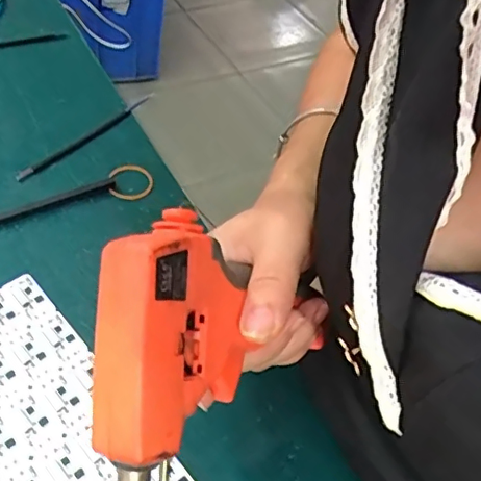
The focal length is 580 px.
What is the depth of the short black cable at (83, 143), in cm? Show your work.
Endpoints: (16, 179), (148, 99)
Real span ≈ 12.3 cm
Span in the image = √((148 − 16)² + (179 − 99)²) = 154 px
Distance = focal length × real span / span in the image = 580 × 12.3 / 154 = 46.3 cm
